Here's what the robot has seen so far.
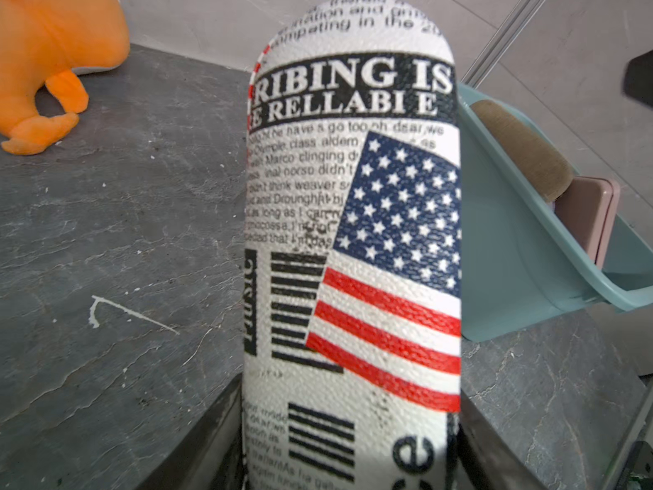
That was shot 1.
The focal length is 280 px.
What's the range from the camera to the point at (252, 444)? 74 millimetres
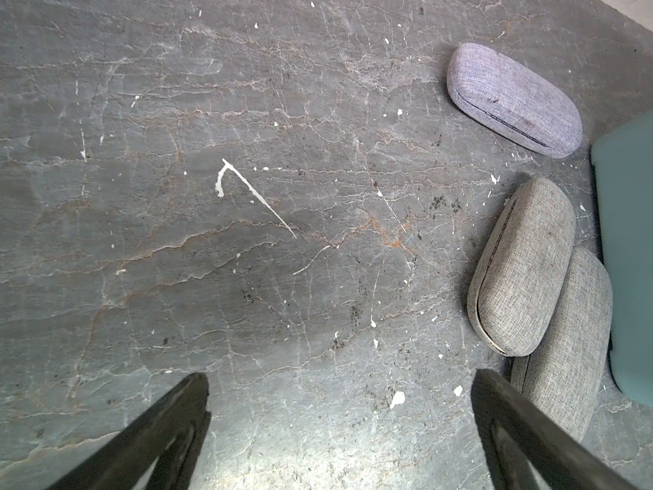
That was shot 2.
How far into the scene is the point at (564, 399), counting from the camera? 192 millimetres
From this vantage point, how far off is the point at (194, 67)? 199 millimetres
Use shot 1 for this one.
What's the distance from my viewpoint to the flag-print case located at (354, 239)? 65 millimetres
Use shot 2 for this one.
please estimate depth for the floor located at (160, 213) 176 millimetres
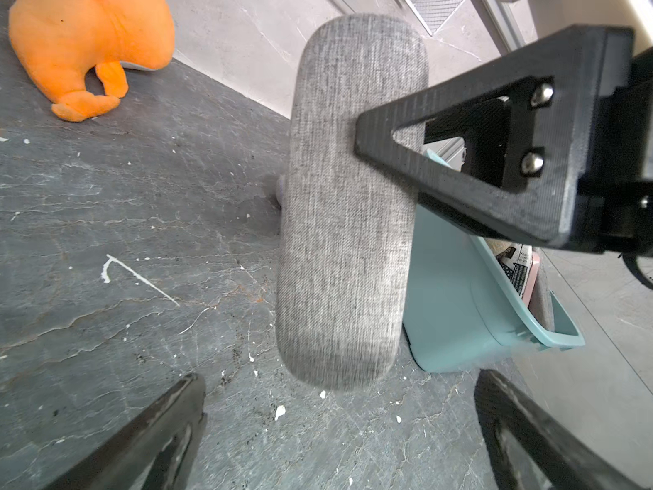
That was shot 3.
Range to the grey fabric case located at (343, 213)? 117 millimetres
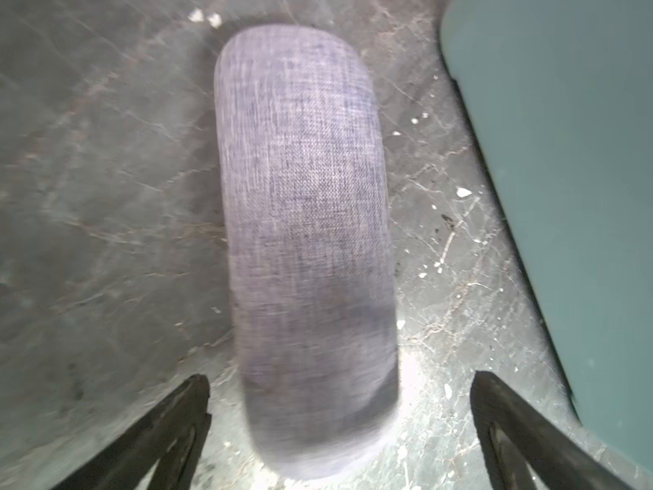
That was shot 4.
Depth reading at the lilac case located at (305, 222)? 92 millimetres
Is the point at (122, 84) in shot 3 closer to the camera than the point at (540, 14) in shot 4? No
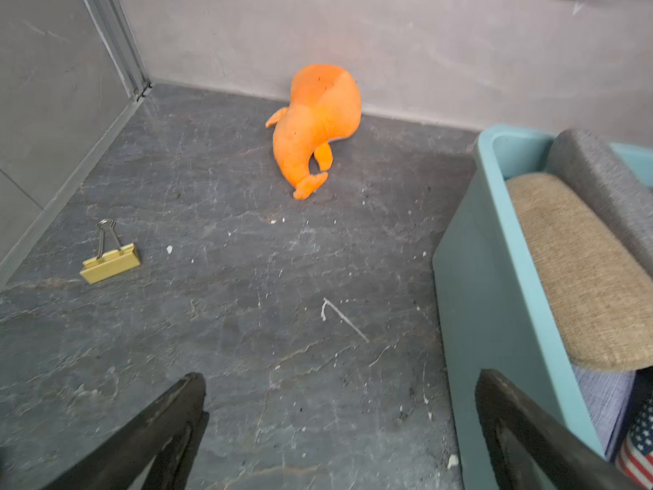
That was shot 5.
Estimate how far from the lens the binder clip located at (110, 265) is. 332 millimetres
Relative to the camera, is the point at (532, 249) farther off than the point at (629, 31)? No
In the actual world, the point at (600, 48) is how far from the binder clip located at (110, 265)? 815 millimetres
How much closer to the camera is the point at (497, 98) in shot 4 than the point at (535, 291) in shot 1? 147 millimetres
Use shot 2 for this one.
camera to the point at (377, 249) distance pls 212 millimetres
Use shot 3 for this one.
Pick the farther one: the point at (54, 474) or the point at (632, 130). The point at (54, 474)
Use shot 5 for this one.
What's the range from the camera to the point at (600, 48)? 451 millimetres
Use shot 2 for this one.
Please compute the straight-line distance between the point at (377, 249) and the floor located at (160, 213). 147 millimetres
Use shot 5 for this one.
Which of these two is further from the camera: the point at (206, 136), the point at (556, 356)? The point at (206, 136)
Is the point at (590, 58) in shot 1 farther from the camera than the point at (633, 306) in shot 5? Yes
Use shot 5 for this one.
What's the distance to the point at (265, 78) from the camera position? 553 millimetres
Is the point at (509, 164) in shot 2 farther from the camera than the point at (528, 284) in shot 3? No
